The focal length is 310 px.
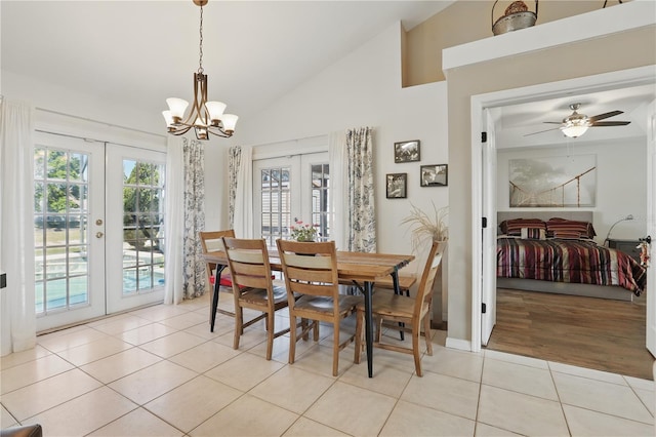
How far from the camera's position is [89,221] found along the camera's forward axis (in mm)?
3365

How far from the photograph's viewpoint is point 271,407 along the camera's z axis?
6.05 feet

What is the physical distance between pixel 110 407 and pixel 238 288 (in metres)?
1.13

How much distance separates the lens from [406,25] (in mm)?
3771

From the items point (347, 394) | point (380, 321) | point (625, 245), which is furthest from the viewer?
point (625, 245)

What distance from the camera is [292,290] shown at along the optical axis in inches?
93.9

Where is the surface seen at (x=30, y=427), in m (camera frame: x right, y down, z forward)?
(-0.90, 0.63, 0.94)

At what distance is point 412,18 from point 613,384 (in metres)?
3.92

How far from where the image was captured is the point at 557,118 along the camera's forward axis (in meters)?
4.68

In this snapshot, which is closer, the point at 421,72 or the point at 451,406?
the point at 451,406

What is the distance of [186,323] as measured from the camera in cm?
327

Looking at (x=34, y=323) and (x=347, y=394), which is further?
(x=34, y=323)

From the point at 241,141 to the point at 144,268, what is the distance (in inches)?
89.2

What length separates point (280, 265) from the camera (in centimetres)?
253

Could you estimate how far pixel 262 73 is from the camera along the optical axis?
12.7ft

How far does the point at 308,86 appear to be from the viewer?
4215 millimetres

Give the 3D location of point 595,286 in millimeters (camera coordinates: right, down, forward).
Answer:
(3523, 899, 4102)

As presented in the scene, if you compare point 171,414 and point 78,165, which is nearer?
point 171,414

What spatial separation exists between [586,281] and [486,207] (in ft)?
8.72

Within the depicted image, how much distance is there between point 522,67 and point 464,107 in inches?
18.7

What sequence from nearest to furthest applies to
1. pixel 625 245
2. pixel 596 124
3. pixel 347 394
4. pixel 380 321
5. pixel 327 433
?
pixel 327 433, pixel 347 394, pixel 380 321, pixel 596 124, pixel 625 245

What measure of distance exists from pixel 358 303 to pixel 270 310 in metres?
0.71

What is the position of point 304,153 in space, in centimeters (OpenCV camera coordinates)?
(-32, -90, 432)
